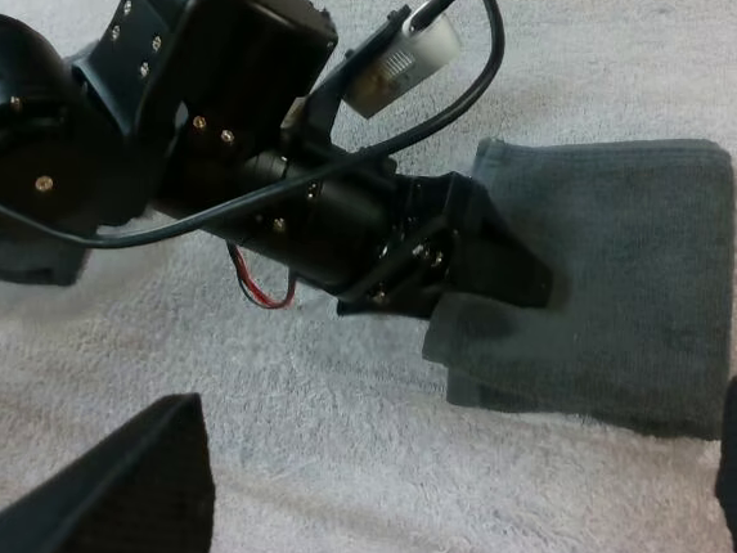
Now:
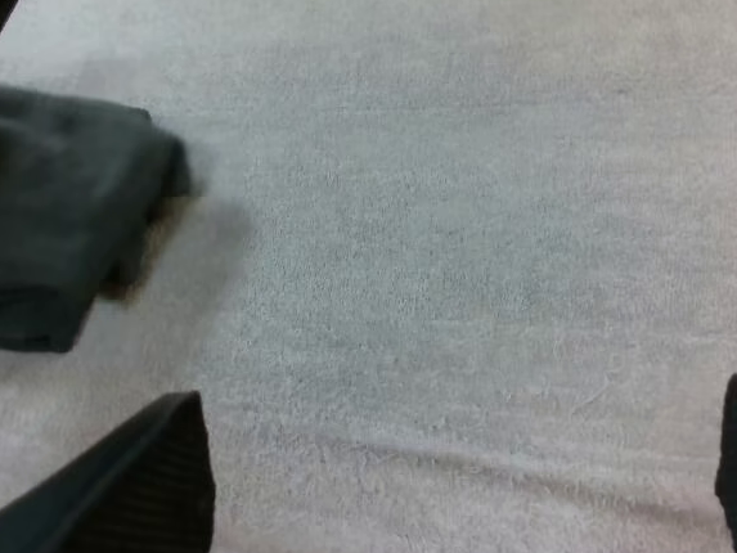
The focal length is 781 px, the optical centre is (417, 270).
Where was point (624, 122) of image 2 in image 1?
[664, 46]
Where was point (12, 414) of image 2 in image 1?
[15, 346]
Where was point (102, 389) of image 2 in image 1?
[106, 322]
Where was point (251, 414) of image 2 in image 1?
[260, 353]
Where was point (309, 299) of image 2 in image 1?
hidden
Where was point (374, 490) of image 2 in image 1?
[388, 435]
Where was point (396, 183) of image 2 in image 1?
[414, 110]
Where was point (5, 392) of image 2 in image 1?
[7, 323]
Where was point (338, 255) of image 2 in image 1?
hidden
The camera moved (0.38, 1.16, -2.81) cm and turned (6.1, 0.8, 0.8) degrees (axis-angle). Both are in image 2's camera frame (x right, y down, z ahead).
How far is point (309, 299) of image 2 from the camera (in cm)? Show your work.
Same point in image 1: hidden, so can't triangulate
Depth by eye ≈ 51.7 cm
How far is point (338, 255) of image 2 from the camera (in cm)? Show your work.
Same point in image 1: hidden, so can't triangulate
Depth by eye ≈ 52.5 cm
